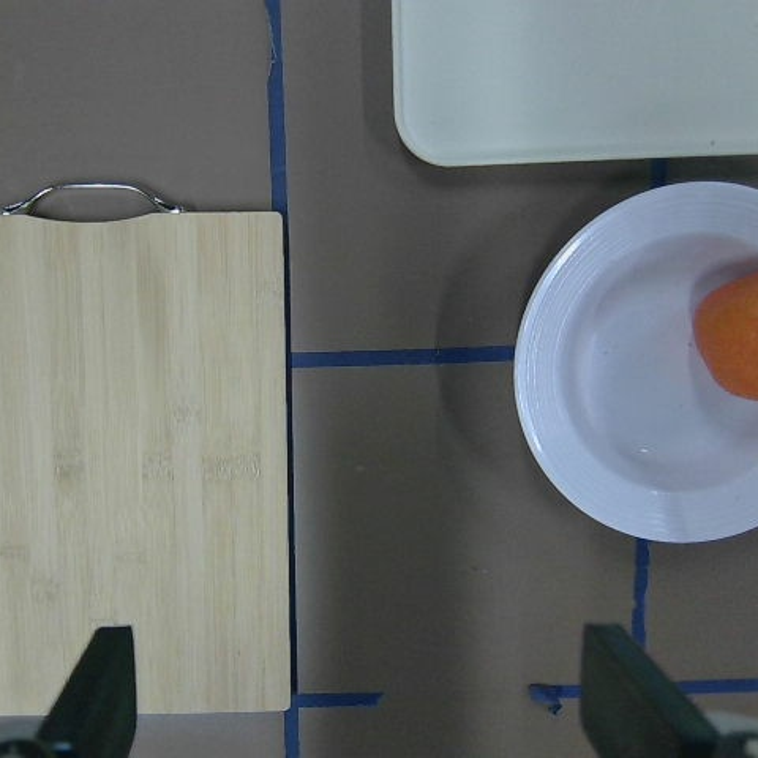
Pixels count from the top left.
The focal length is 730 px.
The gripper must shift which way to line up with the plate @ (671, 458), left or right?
Right.
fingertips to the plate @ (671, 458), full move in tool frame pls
Right: 230 mm, then down: 28 mm, then forward: 316 mm.
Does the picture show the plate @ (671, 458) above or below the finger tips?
Above.
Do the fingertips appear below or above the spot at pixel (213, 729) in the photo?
Above.
